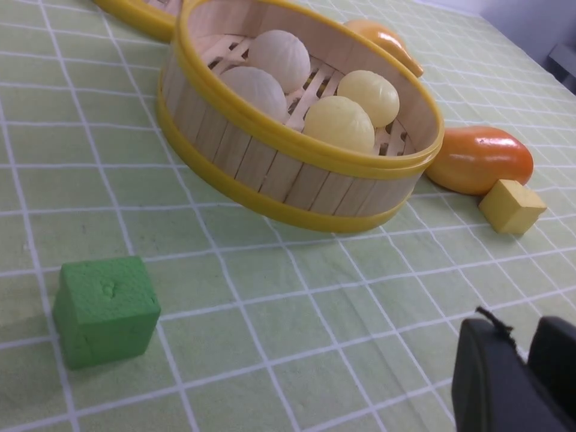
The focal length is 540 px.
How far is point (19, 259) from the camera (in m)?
0.267
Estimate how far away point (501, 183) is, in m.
0.469
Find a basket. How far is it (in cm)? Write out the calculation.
Location: (323, 188)
Endpoints: (169, 54), (418, 178)
Span in pixels = √((418 - 169)² + (178 - 54)²) = 278 px
Real span ≈ 19.1 cm
Depth = focal length × real span / span in pixels = 540 × 19.1 / 278 = 37.1 cm
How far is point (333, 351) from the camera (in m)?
0.307
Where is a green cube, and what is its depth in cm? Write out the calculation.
Location: (107, 306)
Endpoints: (54, 319), (156, 298)
Span in pixels = √((156 - 54)² + (319 - 298)²) = 104 px
Real span ≈ 4.7 cm
Depth = focal length × real span / span in pixels = 540 × 4.7 / 104 = 24.4 cm
